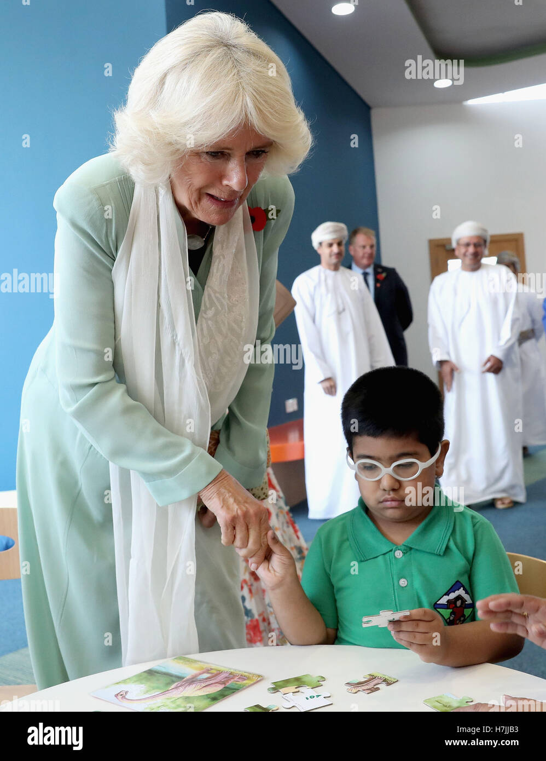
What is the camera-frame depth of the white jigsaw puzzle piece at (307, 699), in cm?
86.1
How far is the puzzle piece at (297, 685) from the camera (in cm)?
91.3
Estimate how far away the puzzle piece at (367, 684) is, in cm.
91.4
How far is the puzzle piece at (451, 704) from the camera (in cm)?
85.7
